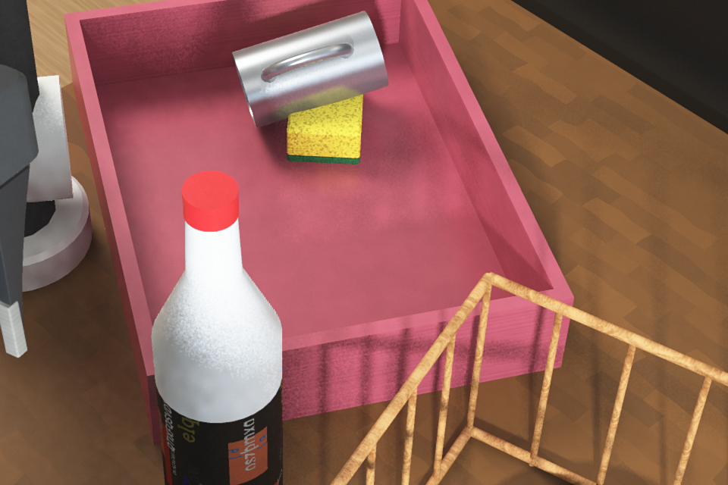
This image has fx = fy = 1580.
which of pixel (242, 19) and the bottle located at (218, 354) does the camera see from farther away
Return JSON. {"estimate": "pixel (242, 19)"}
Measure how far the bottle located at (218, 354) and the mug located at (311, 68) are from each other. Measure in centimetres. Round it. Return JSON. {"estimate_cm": 43}
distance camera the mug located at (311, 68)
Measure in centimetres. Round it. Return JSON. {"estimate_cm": 127}
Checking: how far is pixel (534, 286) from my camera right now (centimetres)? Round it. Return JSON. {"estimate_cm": 115}
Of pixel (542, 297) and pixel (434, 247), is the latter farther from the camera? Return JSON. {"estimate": true}
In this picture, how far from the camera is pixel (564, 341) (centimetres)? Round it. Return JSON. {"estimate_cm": 114}
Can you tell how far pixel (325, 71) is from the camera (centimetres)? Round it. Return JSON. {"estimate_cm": 127}
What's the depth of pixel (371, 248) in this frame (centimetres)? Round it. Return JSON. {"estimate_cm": 123}
